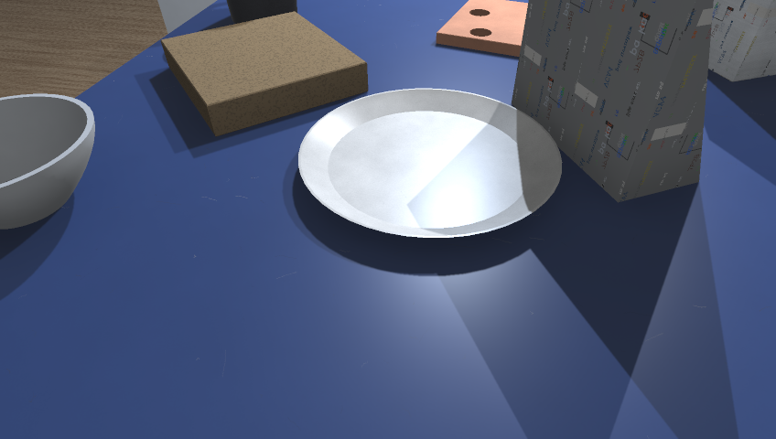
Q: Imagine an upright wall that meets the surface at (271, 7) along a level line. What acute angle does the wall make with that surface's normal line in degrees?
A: 86
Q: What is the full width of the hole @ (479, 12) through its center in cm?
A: 2.2
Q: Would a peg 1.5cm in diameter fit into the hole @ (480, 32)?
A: yes
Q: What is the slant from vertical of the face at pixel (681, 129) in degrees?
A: 0
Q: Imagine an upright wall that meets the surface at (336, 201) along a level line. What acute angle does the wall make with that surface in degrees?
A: 60
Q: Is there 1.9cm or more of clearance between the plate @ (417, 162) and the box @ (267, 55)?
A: yes
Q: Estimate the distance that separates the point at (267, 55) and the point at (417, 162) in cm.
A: 17.7
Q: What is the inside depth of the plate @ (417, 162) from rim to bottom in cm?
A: 1.0
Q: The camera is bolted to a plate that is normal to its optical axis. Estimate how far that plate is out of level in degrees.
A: 48
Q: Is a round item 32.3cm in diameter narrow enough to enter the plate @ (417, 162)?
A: no
